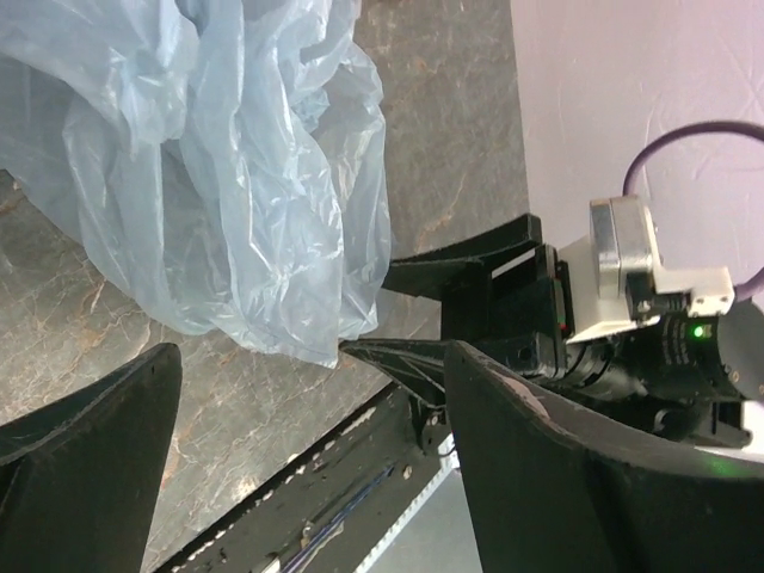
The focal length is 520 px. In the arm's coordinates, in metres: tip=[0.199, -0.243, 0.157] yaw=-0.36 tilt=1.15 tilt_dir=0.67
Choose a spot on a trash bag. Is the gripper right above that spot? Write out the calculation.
Trash bag: at (179, 122)
Spot straight below the gripper: (79, 332)
Error right in the image: about -0.015 m (measured in the arm's xy plane; from this camera angle, the point appears right of the landing spot)
Error up in the image: about 0.072 m
Image right, in the arm's axes = (cos(yaw), sin(yaw)) = (cos(-0.36), sin(-0.36)) = (0.936, -0.352)
Image up, in the arm's axes = (-sin(yaw), cos(yaw)) = (0.352, 0.936)
Move = error right * image right + error up * image up = -0.015 * (0.936, -0.352) + 0.072 * (0.352, 0.936) = (0.011, 0.073) m
New position = tip + move = (0.199, -0.243) + (0.011, 0.073) = (0.210, -0.170) m
Length of the move = sqrt(0.011^2 + 0.073^2) = 0.074 m
Lined up (within 0.02 m)? 0.074 >= 0.02, so no
